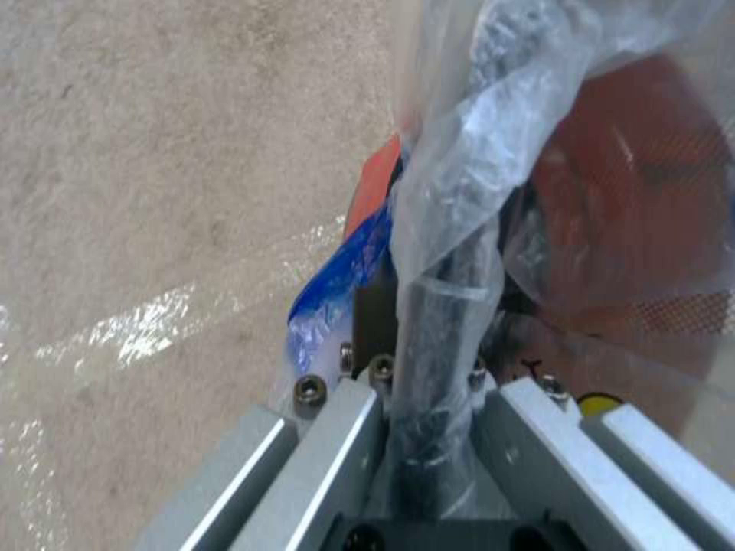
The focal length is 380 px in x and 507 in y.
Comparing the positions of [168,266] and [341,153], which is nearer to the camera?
[168,266]

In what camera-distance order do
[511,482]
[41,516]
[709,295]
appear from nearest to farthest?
[511,482] < [709,295] < [41,516]

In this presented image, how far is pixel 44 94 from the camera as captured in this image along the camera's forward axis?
0.386 m

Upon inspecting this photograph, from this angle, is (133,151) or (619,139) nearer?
(619,139)

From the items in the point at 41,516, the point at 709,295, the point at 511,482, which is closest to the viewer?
the point at 511,482

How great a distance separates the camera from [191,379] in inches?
15.32

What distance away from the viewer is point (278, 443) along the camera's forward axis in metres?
0.083

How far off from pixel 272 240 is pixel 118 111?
0.638 feet

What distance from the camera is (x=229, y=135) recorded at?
0.426 m

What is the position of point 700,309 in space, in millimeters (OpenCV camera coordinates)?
(149, 13, 167)

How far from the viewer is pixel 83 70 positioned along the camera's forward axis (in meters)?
0.397

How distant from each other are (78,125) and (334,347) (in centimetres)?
40.5

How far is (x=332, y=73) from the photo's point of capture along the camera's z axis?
46.3 centimetres

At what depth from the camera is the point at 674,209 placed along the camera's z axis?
164mm

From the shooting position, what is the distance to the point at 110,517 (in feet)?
1.175

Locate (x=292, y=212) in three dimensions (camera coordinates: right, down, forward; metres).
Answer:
(-0.089, -0.052, 0.433)

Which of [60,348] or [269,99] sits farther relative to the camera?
[269,99]

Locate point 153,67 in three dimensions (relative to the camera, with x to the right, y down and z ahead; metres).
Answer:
(-0.242, -0.171, 0.414)

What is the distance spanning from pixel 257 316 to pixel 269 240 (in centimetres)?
6.5

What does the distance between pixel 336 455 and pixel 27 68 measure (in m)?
0.503

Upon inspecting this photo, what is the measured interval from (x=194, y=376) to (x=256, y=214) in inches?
5.76

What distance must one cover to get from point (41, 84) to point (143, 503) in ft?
1.122

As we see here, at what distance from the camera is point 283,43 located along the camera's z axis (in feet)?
1.483
